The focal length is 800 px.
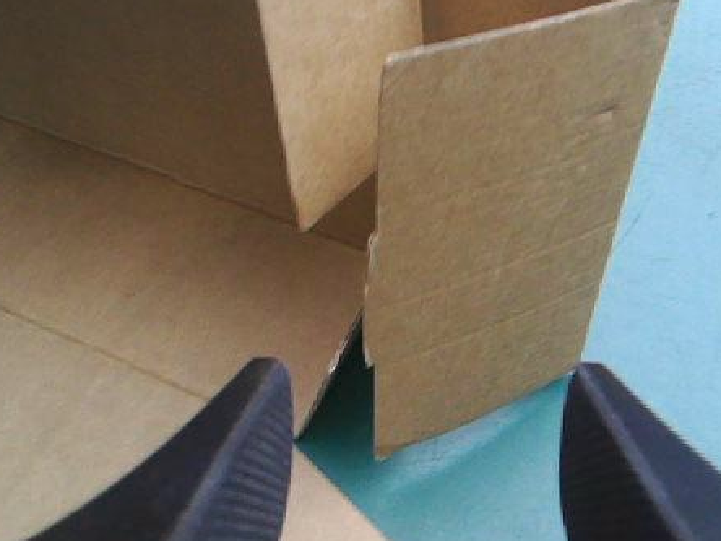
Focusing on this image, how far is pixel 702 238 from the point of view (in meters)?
0.388

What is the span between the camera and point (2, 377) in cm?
38.2

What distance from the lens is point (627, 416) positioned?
0.329 ft

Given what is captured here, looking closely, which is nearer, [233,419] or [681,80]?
[233,419]

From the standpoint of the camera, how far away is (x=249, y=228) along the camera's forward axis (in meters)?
0.413

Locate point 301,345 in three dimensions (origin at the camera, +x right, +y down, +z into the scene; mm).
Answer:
(-27, 34, 376)

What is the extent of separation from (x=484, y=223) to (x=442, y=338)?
0.054 metres

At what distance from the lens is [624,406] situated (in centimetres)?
10.3

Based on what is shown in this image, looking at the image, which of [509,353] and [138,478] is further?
[509,353]

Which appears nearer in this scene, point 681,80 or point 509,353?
point 509,353

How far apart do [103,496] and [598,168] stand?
211 millimetres

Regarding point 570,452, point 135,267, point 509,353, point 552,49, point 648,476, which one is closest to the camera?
point 648,476

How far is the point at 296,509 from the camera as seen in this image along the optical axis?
0.338 m

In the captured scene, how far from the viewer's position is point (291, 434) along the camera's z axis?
124 mm

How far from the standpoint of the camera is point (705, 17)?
1.552 ft

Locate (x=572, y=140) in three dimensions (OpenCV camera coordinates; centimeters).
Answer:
(6.7, -4.1, 24.7)

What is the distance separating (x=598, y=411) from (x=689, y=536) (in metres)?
0.027

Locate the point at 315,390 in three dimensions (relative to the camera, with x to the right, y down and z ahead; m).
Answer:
(-0.019, 0.053, 0.362)

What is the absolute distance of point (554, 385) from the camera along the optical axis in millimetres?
354

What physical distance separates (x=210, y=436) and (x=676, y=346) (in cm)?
30.7

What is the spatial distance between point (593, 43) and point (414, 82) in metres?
0.056

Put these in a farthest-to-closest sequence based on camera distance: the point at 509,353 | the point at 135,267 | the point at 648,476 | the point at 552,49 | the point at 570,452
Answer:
the point at 135,267, the point at 509,353, the point at 552,49, the point at 570,452, the point at 648,476

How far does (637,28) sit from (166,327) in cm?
25.5
